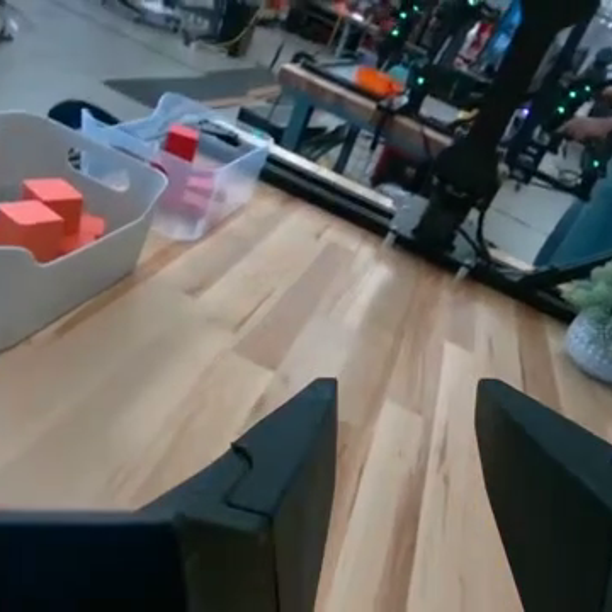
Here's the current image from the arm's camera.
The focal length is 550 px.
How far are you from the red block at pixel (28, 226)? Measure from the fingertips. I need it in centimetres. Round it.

33 centimeters

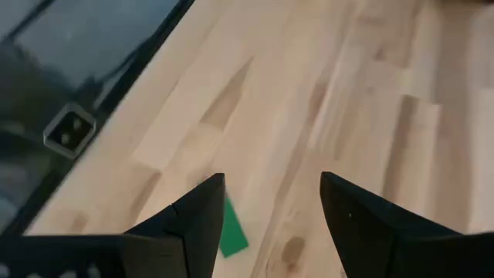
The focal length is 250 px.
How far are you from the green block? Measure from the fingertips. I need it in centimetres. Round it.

16 centimeters

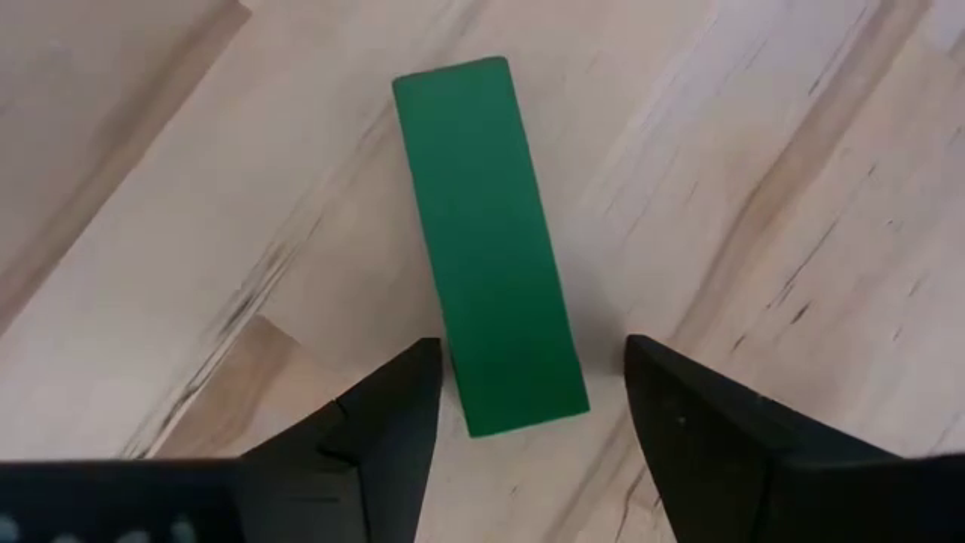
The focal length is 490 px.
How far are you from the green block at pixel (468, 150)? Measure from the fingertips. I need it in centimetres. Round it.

5 centimeters

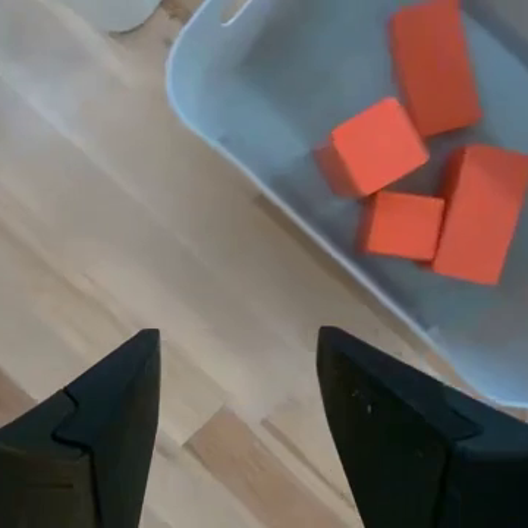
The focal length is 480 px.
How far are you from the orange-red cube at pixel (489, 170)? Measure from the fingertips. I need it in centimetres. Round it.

17 centimeters

